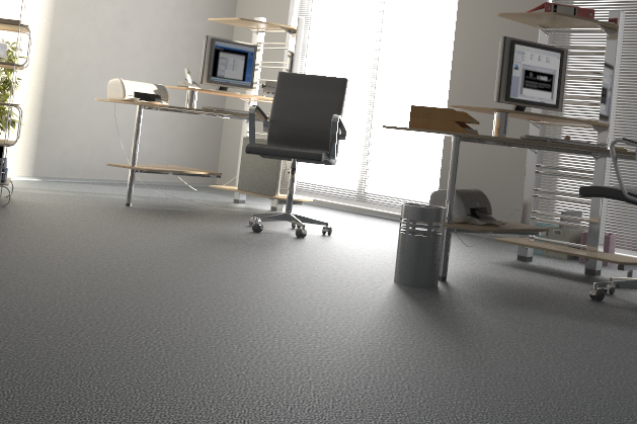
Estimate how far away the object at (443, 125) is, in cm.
461.9
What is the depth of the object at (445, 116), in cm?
462.2
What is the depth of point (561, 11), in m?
5.300
